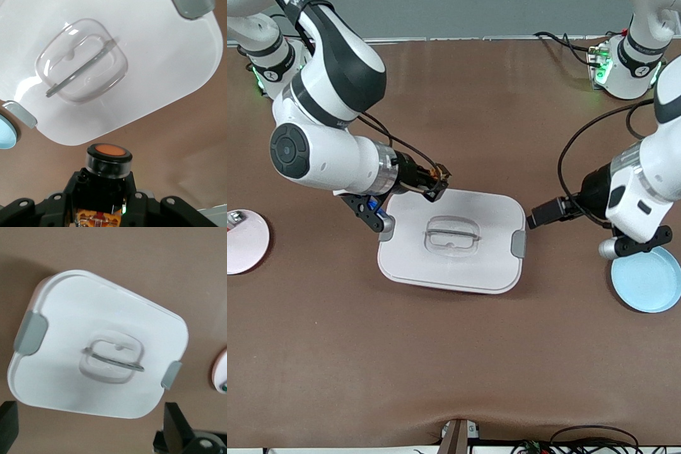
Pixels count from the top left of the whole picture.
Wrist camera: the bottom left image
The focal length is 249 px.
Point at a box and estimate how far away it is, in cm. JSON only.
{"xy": [73, 377], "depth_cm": 42.2}
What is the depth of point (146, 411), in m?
0.525
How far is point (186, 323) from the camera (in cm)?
71.4
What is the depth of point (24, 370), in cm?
37.8
